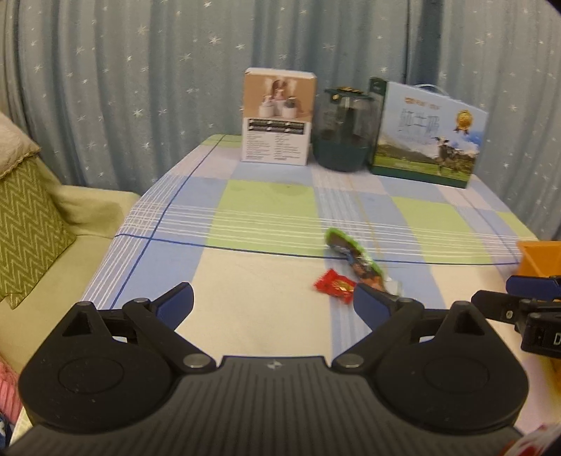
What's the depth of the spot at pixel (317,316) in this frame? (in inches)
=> about 9.6 in
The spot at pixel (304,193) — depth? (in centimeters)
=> about 43.6 cm
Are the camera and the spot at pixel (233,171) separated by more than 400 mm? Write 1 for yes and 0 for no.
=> 1
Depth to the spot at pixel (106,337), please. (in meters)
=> about 0.062 m
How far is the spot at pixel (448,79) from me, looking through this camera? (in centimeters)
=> about 52.8 cm
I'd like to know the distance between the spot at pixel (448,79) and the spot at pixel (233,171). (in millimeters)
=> about 643 mm
